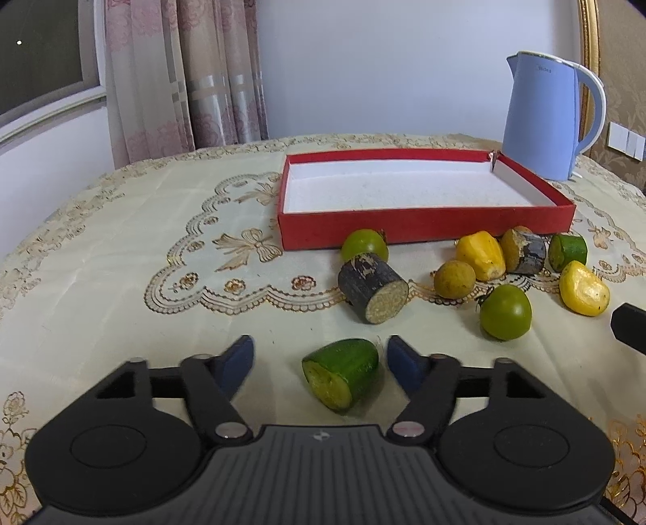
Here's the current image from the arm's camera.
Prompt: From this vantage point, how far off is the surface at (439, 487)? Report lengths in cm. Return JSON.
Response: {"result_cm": 4}

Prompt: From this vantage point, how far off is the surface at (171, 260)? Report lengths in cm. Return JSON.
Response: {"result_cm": 26}

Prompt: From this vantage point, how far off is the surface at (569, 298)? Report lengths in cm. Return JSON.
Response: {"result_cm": 17}

